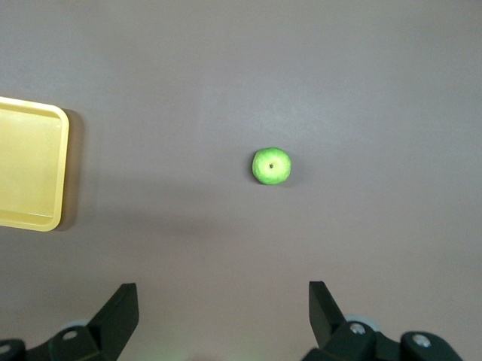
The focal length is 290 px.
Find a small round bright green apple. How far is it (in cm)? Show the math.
Location: (272, 162)
Endpoints: (252, 166), (291, 166)
Size in the image = 291 - 252 = 39 px
Actual size ≈ 7.5 cm
Depth = focal length · actual size / size in the image = 290 · 7.5 / 39 = 55.8 cm
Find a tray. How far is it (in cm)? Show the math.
Location: (34, 128)
Endpoints: (34, 102), (34, 229)
Size in the image = 229 - 102 = 127 px
Actual size ≈ 26.2 cm
Depth = focal length · actual size / size in the image = 290 · 26.2 / 127 = 59.8 cm
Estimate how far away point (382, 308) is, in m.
0.675
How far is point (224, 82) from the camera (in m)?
0.606
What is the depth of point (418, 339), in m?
0.095
